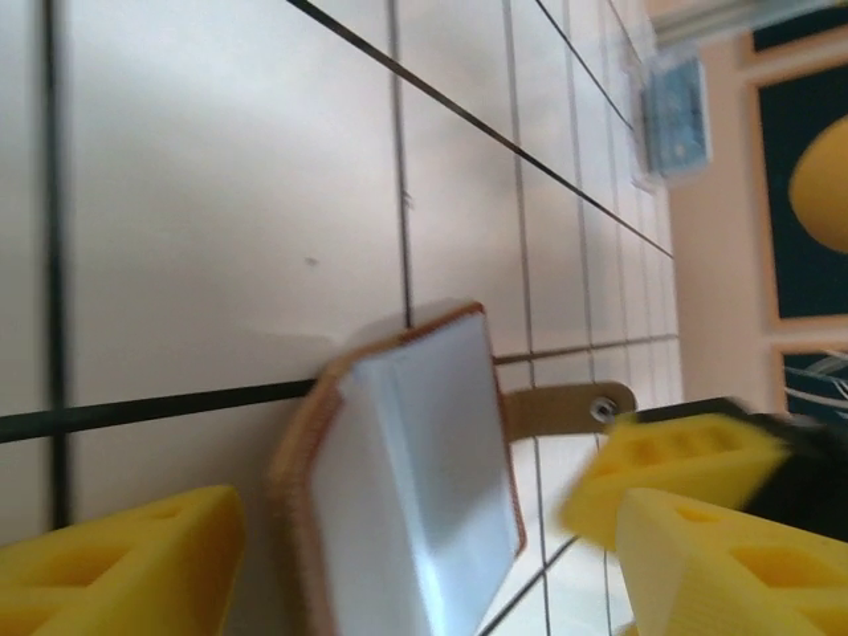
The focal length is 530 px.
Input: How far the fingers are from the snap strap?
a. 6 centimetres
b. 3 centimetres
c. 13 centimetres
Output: c
